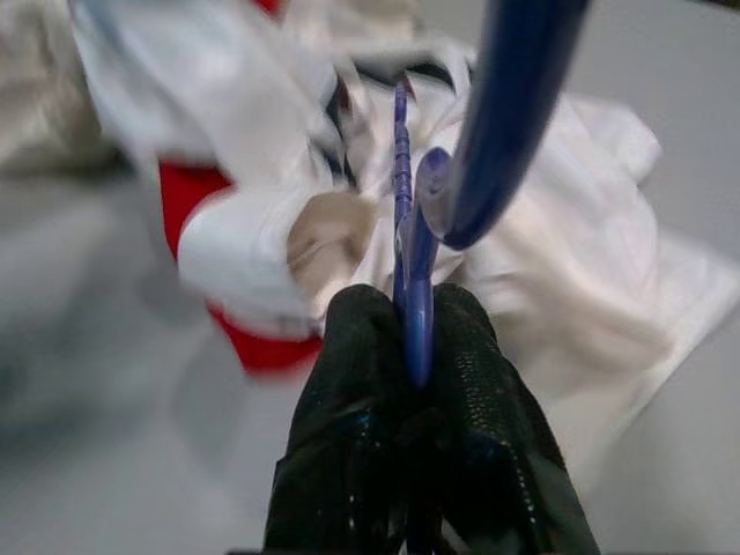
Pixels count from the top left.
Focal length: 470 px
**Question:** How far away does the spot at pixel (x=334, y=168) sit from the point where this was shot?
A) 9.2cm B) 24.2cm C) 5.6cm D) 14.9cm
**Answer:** B) 24.2cm

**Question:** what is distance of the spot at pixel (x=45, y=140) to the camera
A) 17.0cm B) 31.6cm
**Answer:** B) 31.6cm

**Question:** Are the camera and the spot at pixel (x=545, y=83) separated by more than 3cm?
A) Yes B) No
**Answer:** A) Yes

